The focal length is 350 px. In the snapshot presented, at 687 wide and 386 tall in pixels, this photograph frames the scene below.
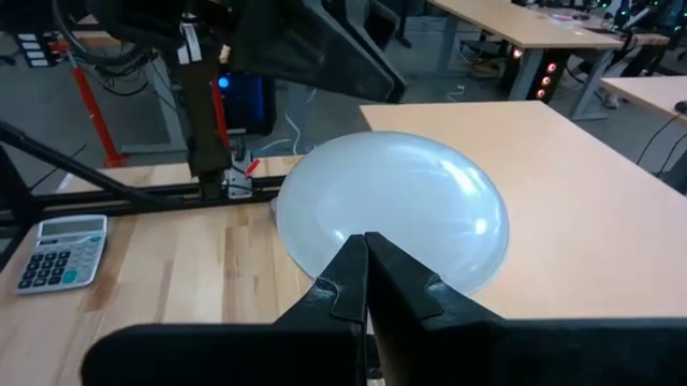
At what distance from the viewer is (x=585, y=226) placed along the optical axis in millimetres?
788

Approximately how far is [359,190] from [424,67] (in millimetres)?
3799

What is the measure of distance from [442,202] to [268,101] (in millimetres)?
2373

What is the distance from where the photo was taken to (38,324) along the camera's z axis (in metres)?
0.543

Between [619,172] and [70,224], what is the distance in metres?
1.340

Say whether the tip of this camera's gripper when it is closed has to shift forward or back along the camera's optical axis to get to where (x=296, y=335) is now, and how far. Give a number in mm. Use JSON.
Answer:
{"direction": "back", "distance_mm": 74}

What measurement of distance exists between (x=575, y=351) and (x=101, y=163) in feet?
8.269

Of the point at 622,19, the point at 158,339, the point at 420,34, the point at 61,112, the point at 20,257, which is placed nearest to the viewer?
the point at 158,339

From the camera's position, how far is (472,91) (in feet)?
10.812

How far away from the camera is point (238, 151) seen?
86.3cm

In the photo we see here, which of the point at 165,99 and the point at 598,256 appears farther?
the point at 165,99

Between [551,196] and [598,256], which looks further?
[551,196]

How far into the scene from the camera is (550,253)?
719 mm

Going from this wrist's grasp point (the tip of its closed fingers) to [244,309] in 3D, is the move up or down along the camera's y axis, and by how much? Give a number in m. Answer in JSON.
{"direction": "down", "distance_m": 0.179}

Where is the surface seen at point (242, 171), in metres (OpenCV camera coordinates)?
(-0.235, -0.050, 0.820)

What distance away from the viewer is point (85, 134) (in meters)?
2.304

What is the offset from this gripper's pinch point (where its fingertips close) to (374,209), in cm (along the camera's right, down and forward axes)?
(0.2, -1.2, 3.2)

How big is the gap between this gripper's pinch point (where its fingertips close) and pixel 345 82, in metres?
0.093

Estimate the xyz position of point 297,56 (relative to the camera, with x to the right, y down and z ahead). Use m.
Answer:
(-0.021, -0.065, 0.168)

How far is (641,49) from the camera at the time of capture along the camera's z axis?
2.754 m

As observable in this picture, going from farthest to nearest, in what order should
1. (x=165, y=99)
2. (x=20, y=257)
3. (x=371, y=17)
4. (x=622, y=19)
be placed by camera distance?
(x=622, y=19) > (x=165, y=99) > (x=20, y=257) > (x=371, y=17)

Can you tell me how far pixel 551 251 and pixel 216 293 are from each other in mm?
668

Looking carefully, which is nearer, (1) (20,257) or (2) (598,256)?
(1) (20,257)

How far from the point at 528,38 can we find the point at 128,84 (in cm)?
265.6

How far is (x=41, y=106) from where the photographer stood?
2.560m

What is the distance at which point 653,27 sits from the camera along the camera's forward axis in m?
2.779

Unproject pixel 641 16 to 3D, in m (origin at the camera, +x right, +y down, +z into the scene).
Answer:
(2.406, -1.414, 2.791)
